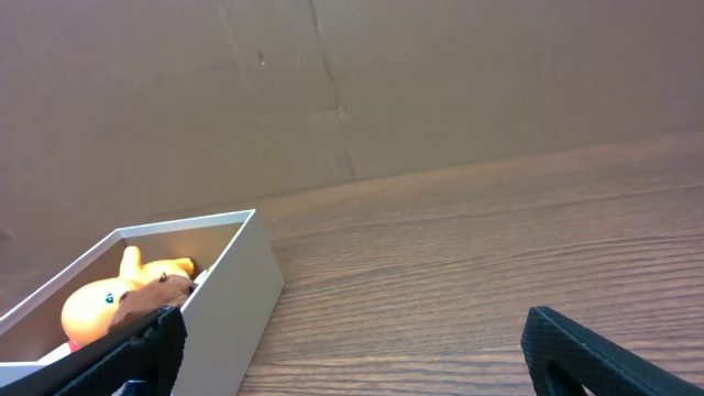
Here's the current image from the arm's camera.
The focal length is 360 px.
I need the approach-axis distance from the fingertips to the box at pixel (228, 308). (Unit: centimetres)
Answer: About 16.5 centimetres.
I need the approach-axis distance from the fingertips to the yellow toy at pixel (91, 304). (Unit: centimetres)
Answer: About 16.3 centimetres.
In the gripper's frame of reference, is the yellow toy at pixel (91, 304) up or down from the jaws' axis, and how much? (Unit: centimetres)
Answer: Down by 13.8 centimetres.
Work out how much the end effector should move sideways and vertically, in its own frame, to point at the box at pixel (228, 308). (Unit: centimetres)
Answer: Left by 10.4 centimetres; down by 14.3 centimetres.
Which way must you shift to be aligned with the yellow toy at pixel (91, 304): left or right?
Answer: Left.
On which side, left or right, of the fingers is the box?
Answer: Left.
